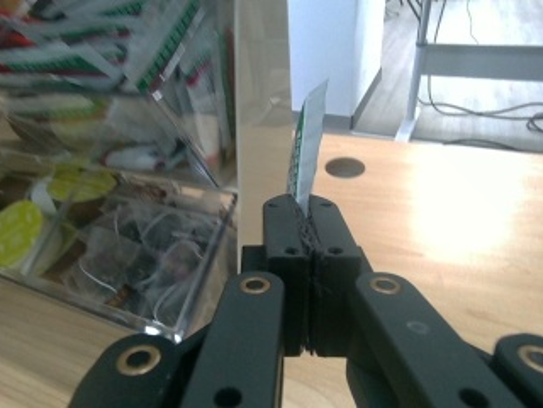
Q1. From the box at (94,221), how far is the thin sachet at (306,145)? Use centimetres. Number only.
A1. 22.0

Q2. The thin sachet at (306,145) is how far from the camera? Use centimetres. Number only.
A2. 11.8

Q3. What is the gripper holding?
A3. It is holding a thin white packet with green markings.

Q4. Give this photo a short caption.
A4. A robot gripper lifts a slim packet next to a clear organizer.

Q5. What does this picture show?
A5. A black gripper holds a slim packet above a wooden table, beside a clear organizer filled with packets and other small items.

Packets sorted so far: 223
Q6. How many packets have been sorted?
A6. So far, 223 packets have been sorted.

Q7. Which one is farther, camera-wise: point (526,87) or point (106,160)?
A7. point (526,87)

